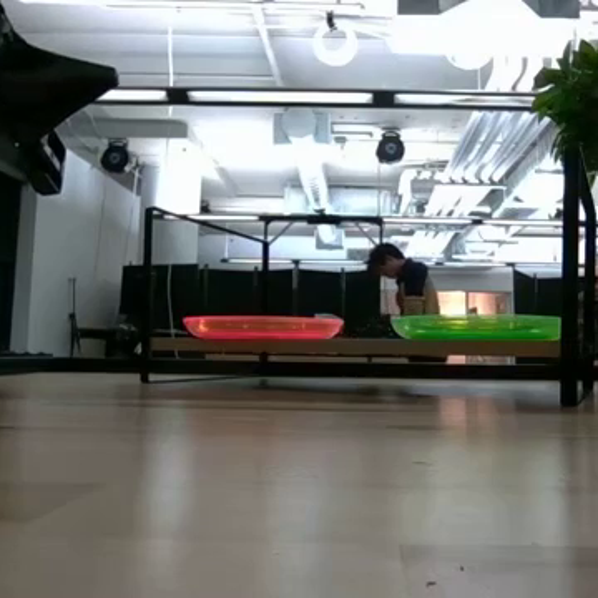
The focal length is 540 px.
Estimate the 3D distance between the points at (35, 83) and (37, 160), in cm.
9.9
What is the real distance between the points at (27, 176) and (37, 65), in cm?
9.1
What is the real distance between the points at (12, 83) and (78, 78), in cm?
4.1
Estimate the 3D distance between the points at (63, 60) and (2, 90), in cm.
4.8
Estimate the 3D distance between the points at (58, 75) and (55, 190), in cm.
10.6
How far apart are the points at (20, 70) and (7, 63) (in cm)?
1.1
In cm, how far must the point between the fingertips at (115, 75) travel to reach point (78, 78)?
2.7
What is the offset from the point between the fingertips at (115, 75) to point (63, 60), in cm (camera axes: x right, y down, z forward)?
-3.1, -0.5, -1.3
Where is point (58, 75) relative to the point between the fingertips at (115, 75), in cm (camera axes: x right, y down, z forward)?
-3.0, 0.9, -2.2
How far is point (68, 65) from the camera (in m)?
0.39
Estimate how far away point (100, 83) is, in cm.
39.5
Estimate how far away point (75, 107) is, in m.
0.40
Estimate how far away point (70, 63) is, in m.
0.39
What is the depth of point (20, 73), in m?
0.37
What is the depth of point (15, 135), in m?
0.41
